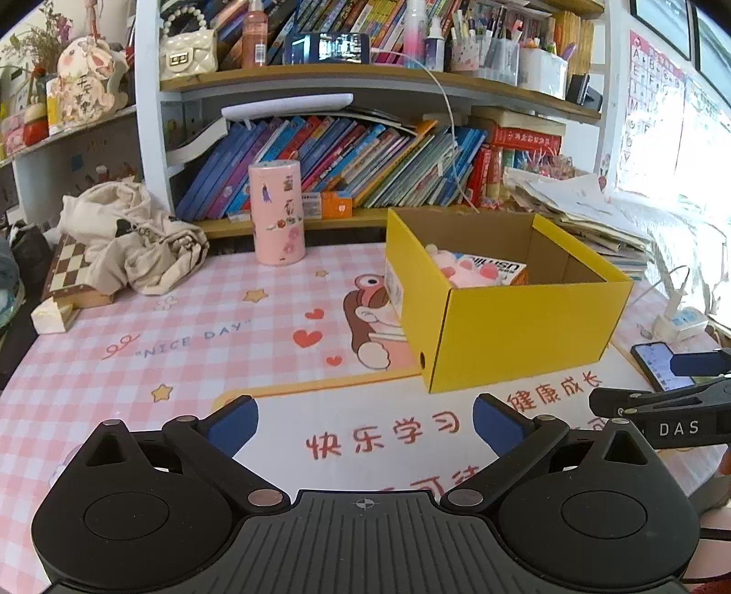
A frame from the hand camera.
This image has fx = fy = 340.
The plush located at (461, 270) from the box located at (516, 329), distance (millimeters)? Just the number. 84
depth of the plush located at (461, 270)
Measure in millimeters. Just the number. 340
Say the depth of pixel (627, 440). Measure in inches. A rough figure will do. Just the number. 3
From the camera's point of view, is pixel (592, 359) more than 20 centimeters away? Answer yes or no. Yes.
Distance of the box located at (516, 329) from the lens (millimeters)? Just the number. 297
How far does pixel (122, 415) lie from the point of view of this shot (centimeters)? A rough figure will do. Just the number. 28
